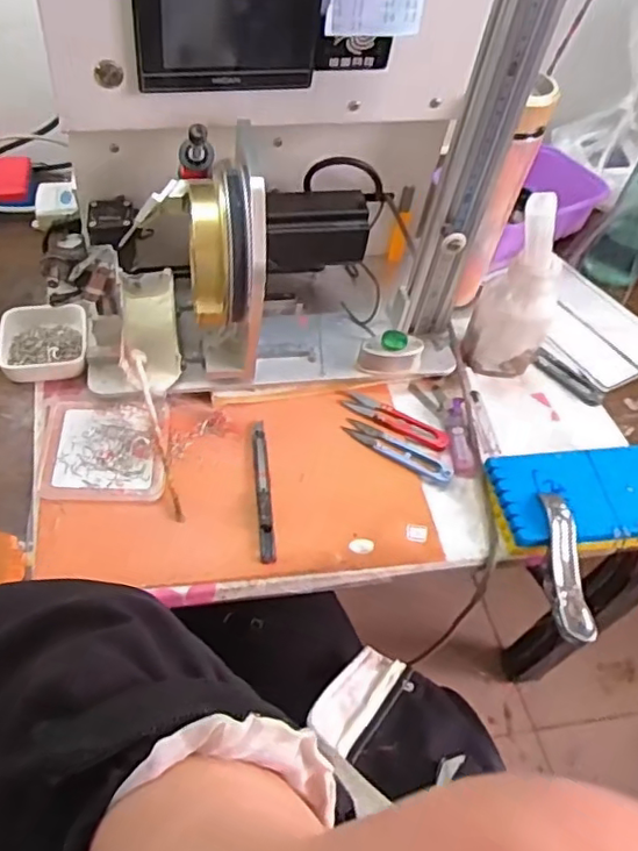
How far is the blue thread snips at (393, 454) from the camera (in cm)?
58.0
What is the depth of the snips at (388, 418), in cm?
59.8
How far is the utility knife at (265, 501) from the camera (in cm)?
55.3
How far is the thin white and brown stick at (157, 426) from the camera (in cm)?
56.7
